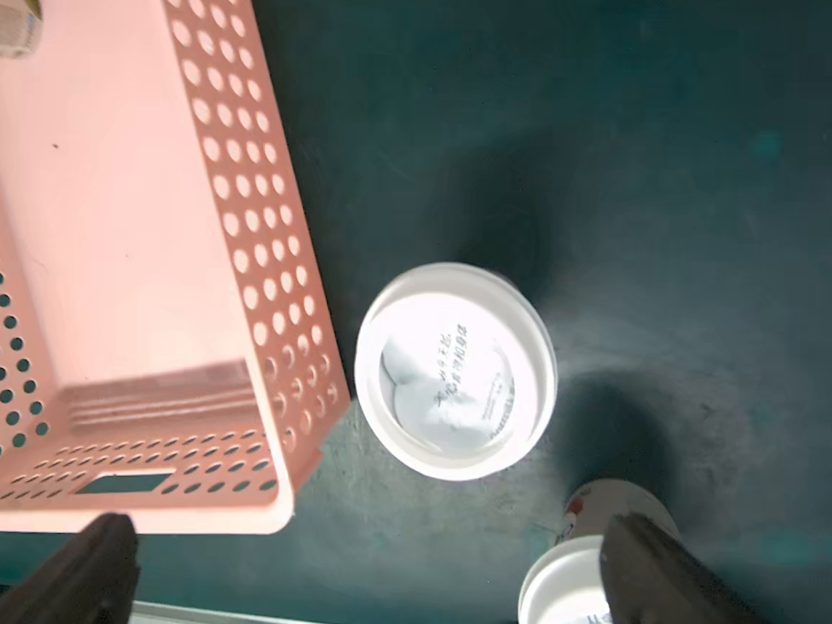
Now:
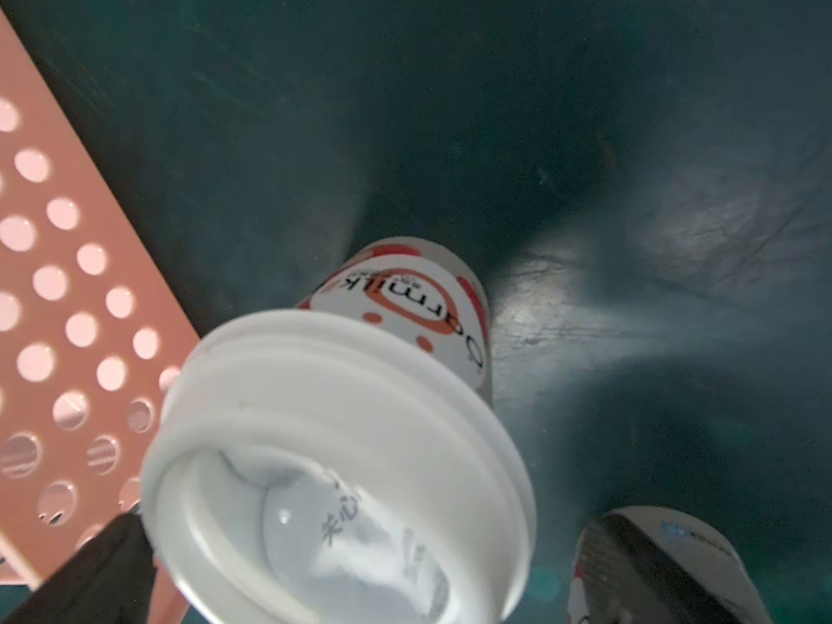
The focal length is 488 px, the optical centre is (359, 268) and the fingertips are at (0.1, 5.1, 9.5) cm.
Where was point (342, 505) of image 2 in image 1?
[447, 387]
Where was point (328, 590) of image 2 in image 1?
[432, 430]
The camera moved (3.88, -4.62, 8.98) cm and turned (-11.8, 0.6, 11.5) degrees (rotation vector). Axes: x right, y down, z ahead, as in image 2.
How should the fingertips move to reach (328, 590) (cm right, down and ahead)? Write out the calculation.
Same point in image 1: (432, 430)
Lens distortion: small
Corrected for the turn = (432, 430) rotated by (11.8, -0.6, -11.5) degrees = (444, 308)
Disparity in y = 308 - 590 = -282 px
Pixels from centre = 308 - 268 = 40 px
Depth = (focal length * move down - pixels from centre * move ahead) / disparity = (488 * (-4.62) - 40 * 8.98) / (-282) = (-2254.56 - 359.2) / (-282) = -2613.76 / (-282) = 9.3 cm
Right of the camera ≈ -0.6 cm
Down from the camera ≈ 5.7 cm
Offset = (right, down, depth) - fingertips = (-0.6, 5.7, 9.3) - (0.1, 5.1, 9.5) = (-0.7, 0.6, -0.2) cm
Between the fingers? yes
